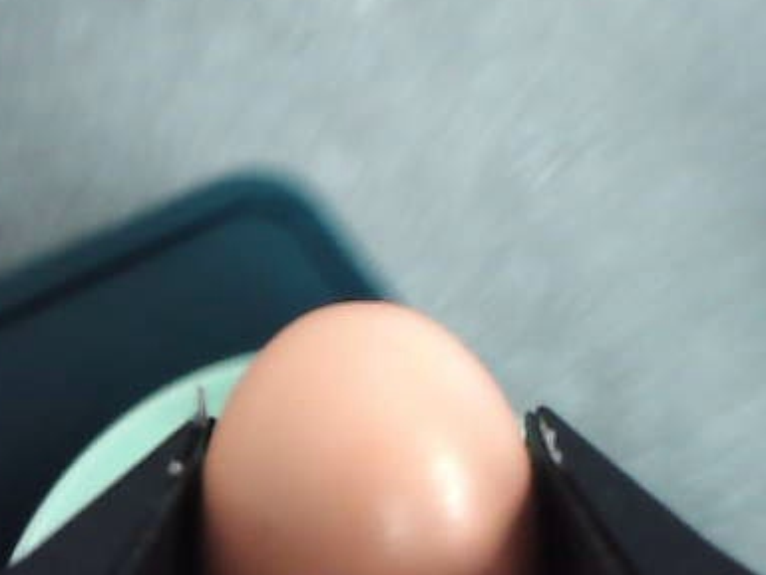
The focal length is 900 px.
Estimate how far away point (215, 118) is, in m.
0.326
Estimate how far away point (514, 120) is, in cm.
35.2
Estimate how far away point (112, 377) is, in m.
0.267
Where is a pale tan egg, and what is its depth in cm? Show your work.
Position in the image: (373, 554)
Edge pixels: (203, 502), (530, 502)
Span in pixels = 530 − 203 = 327 px
Real span ≈ 3.8 cm
Depth = focal length × real span / span in pixels = 900 × 3.8 / 327 = 10.5 cm
